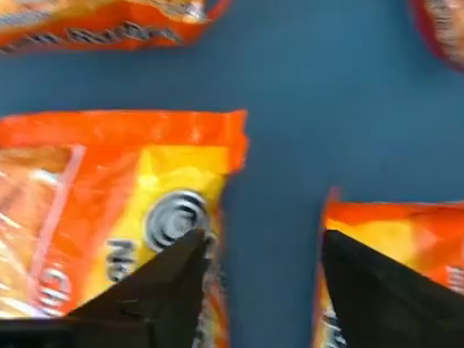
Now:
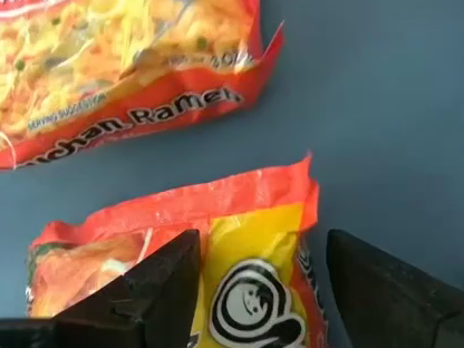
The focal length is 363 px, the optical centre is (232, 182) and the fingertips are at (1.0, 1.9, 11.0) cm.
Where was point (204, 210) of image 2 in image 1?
[137, 136]
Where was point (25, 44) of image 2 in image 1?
out of view
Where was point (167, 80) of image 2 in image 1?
[115, 9]
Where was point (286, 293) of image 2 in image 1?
[209, 219]
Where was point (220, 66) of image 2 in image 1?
[172, 13]
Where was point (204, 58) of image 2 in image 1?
[159, 2]
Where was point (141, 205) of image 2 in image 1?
[68, 120]
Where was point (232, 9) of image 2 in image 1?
out of view
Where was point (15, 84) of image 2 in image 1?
out of view
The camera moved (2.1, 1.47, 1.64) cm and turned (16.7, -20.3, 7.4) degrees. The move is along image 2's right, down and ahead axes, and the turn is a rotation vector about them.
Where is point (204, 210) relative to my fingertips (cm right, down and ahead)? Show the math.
Match in image 1: (137, 136)
Lens distortion: small
Without the rotation = (137, 136) rotated by (-16.7, 20.3, -7.4) degrees = (270, 247)
Disparity in x = 270 − 204 = 66 px
Pixels from centre = 270 − 232 = 38 px
Depth = (focal length × move right − pixels from centre × move ahead) ÷ disparity = (363 × 2.1 − 38 × 1.64) ÷ 66 = (762.3 − 62.32) ÷ 66 = 699.98 ÷ 66 = 10.6 cm
Right of the camera = (x − centre x) × depth ÷ focal length = (204 − 232) × 10.6 ÷ 363 = -0.8 cm
Down from the camera = (y − centre y) × depth ÷ focal length = (210 − 182) × 10.6 ÷ 363 = 0.8 cm
From the fingertips = (right, down, depth) − fingertips = (-0.8, 0.8, 10.6) − (1.0, 1.9, 11.0) = (-1.8, -1.1, -0.4) cm
Between the fingers? maybe
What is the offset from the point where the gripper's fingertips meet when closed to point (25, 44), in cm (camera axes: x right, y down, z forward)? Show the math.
Match in image 1: out of view, so can't triangulate
Estimated depth ≈ 10.8 cm
Right of the camera = (x − centre x) × depth ÷ focal length = (25 − 232) × 10.8 ÷ 363 = -6.2 cm
Down from the camera = (y − centre y) × depth ÷ focal length = (44 − 182) × 10.8 ÷ 363 = -4.1 cm
From the fingertips = (right, down, depth) − fingertips = (-6.2, -4.1, 10.8) − (1.0, 1.9, 11.0) = (-7.2, -6.0, -0.2) cm
Between the fingers? no
